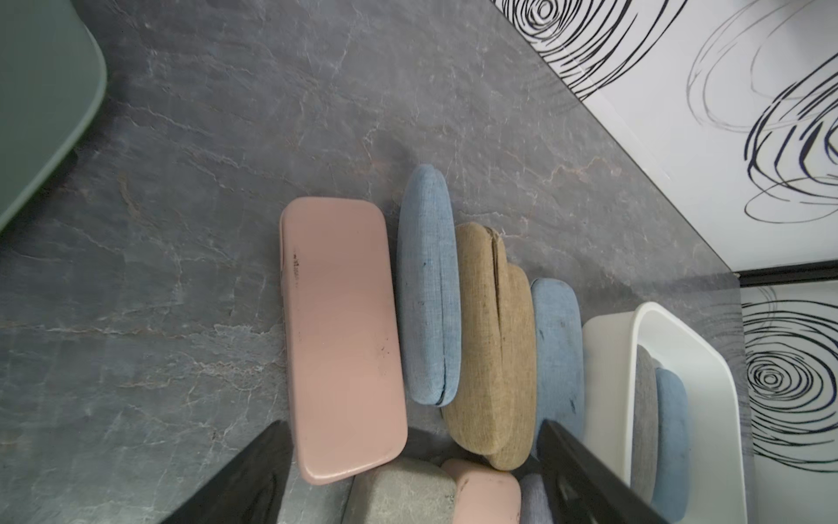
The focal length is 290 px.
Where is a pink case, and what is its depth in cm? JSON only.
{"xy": [341, 335], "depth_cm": 18.4}
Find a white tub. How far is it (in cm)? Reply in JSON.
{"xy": [711, 459], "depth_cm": 36.5}
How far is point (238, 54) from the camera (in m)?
0.211
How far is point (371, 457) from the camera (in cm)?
18.1
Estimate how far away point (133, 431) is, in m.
0.154
